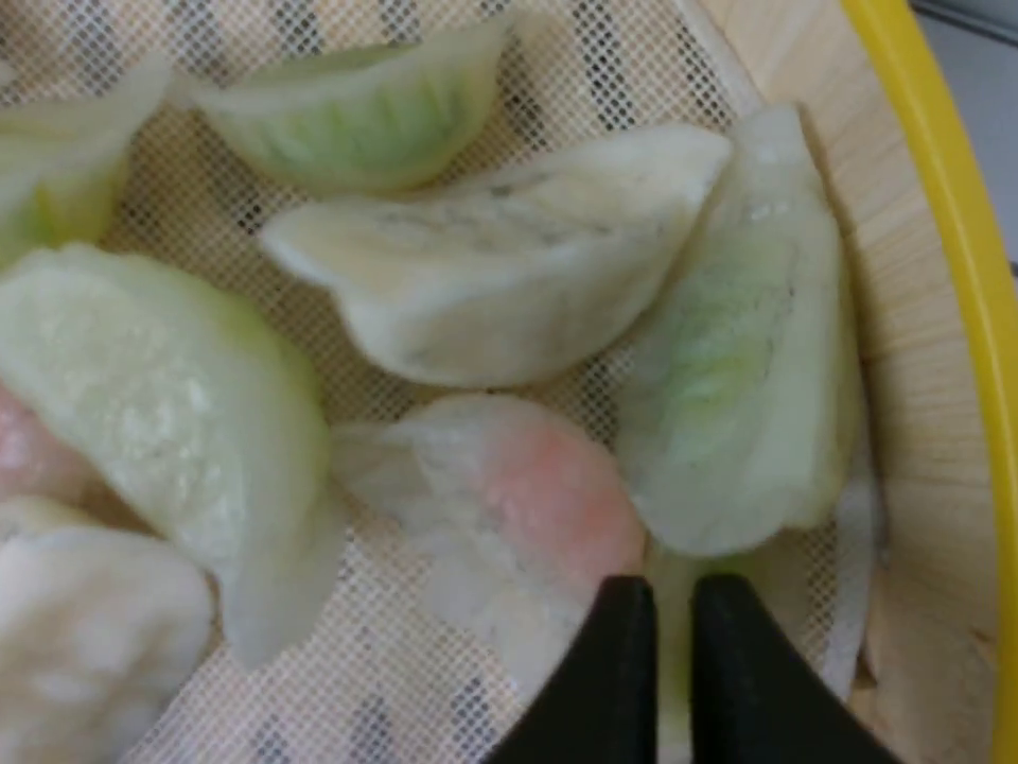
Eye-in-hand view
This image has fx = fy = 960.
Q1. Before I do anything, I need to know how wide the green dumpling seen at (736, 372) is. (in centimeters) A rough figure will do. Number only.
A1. 3

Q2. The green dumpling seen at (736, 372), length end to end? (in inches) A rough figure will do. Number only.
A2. 2

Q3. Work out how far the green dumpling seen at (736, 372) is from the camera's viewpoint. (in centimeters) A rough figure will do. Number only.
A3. 12

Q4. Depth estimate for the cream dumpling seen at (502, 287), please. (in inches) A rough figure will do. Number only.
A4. 4

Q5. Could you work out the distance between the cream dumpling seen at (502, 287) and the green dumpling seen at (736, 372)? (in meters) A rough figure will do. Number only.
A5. 0.03

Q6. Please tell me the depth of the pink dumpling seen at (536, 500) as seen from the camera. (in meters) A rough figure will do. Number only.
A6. 0.12

